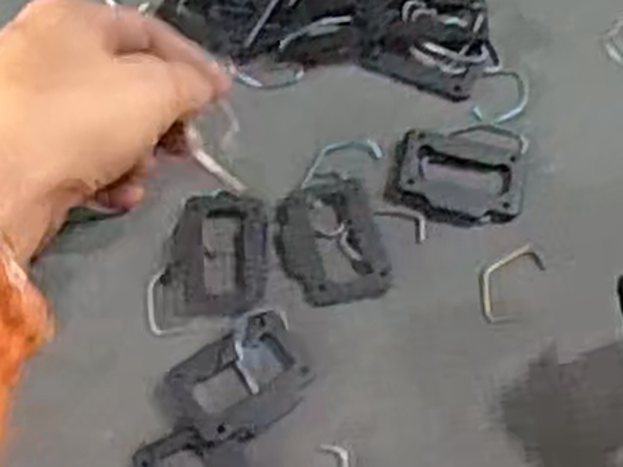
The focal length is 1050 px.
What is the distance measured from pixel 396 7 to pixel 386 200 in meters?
0.104

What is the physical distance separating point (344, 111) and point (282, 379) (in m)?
0.131

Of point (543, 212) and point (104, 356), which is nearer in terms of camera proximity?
point (104, 356)

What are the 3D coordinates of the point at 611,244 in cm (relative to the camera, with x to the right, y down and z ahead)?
(11.8, 0.5, 42.7)

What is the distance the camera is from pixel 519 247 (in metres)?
0.427

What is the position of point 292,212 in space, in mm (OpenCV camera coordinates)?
(-8, -8, 429)

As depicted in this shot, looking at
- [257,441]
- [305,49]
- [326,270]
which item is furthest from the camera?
[305,49]

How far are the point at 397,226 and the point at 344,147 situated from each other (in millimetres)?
45

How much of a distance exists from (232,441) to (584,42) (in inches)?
9.75

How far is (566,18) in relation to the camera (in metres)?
0.495

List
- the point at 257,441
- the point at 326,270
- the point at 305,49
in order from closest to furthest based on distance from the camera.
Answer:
the point at 257,441 < the point at 326,270 < the point at 305,49

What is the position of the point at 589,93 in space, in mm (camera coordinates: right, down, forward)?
(120, -61, 472)

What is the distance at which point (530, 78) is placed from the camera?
1.559 ft

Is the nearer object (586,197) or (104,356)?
(104,356)

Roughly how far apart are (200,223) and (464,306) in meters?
0.109

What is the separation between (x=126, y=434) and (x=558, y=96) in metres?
0.239

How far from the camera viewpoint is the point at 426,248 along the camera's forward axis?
0.423 metres

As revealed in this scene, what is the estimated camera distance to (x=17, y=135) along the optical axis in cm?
26.4

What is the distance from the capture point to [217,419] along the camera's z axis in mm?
377

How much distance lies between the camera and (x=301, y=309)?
404 mm

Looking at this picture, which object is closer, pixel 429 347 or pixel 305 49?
pixel 429 347

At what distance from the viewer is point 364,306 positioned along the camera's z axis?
40.7 cm

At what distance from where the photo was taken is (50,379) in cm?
37.9
